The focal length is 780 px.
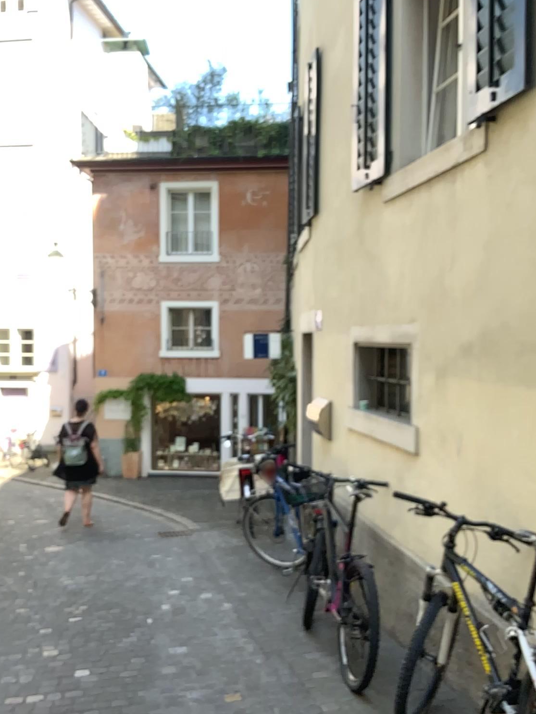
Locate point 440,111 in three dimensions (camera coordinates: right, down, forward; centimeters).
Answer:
(100, -143, 462)

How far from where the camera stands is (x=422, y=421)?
4.39m

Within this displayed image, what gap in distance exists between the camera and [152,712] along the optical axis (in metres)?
3.71

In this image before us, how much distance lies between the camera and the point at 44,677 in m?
4.22

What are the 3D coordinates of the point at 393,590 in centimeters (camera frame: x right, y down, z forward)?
(76, 142, 471)

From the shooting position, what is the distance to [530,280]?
3.23 m

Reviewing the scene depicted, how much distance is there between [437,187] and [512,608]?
2236 millimetres

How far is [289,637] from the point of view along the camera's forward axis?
4800 millimetres

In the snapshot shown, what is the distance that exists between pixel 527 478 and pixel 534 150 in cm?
134

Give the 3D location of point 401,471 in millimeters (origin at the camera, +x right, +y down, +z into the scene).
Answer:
(800, 690, 4695)

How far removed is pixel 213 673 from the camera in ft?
13.8

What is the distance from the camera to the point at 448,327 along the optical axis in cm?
405

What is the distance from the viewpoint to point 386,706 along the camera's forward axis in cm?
372

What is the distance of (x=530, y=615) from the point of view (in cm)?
306
